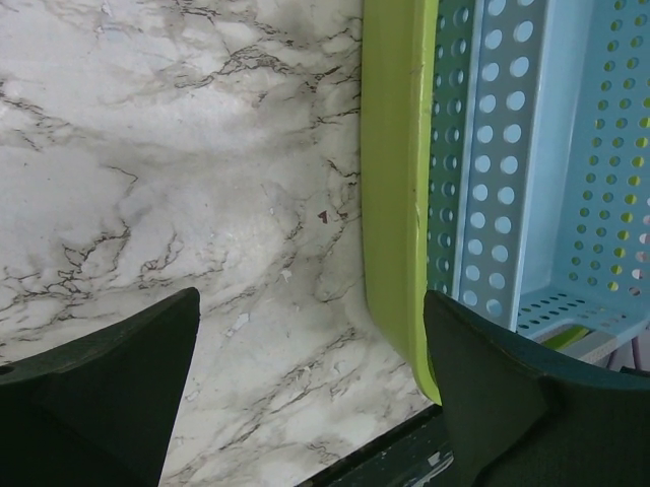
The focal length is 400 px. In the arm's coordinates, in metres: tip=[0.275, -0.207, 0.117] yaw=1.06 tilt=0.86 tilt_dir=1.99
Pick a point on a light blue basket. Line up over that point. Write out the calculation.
Light blue basket: at (542, 197)
Spot straight below the gripper: (215, 249)
Error right in the image ~ 0.281 m
Error up in the image ~ 0.019 m
Image right, in the arm's axes = (cos(yaw), sin(yaw)) = (cos(1.06), sin(1.06)) = (0.489, 0.872)
Image up, in the arm's axes = (-sin(yaw), cos(yaw)) = (-0.872, 0.489)
Move = error right * image right + error up * image up = 0.281 * (0.489, 0.872) + 0.019 * (-0.872, 0.489) = (0.121, 0.254) m
New position = tip + move = (0.275, -0.207) + (0.121, 0.254) = (0.396, 0.047) m
Distance to move = sqrt(0.121**2 + 0.254**2) = 0.281 m
Lined up to begin with (within 0.02 m)? 0.281 >= 0.02, so no
